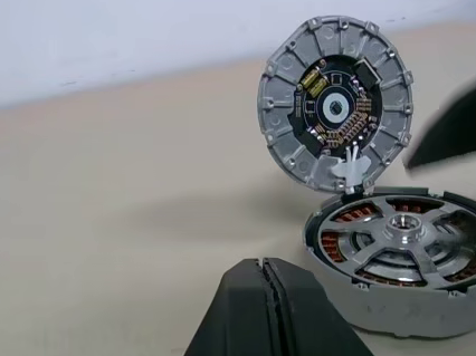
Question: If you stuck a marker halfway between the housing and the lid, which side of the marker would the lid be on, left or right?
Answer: Left

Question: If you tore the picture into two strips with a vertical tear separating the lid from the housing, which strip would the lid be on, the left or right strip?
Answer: Left

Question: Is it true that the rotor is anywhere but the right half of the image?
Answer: No

